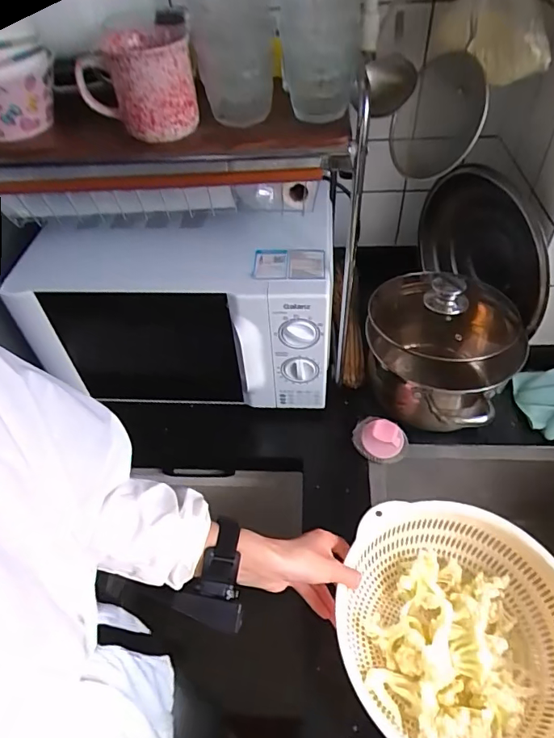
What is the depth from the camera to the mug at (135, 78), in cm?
48.9
